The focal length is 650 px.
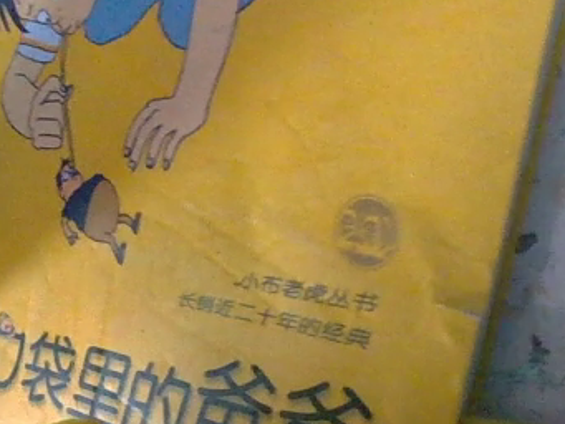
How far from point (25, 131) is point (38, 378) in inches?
1.98

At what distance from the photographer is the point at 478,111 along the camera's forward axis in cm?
8.4

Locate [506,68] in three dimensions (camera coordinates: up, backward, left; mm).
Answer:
(18, -82, -28)

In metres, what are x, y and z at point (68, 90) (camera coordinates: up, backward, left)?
(0.023, -0.123, 0.041)

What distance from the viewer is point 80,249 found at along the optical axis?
123 millimetres

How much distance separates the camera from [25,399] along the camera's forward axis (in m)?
0.133

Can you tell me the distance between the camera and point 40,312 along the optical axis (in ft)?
0.425

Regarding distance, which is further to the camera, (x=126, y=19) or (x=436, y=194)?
(x=126, y=19)

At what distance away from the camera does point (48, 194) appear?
0.127 meters

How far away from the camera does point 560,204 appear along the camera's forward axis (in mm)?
90

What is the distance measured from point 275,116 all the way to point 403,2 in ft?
0.080

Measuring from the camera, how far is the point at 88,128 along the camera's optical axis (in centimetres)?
12.0

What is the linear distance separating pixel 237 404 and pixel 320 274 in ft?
0.086

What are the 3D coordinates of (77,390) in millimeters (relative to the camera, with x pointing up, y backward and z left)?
(-34, -124, 40)

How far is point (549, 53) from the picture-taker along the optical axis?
0.087 metres

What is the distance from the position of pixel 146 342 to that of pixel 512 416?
0.060 meters

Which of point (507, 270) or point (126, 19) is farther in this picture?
point (126, 19)

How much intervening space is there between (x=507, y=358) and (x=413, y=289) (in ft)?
0.064

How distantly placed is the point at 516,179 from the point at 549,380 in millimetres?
30

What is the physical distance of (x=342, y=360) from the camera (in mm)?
93

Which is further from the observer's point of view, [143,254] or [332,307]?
[143,254]
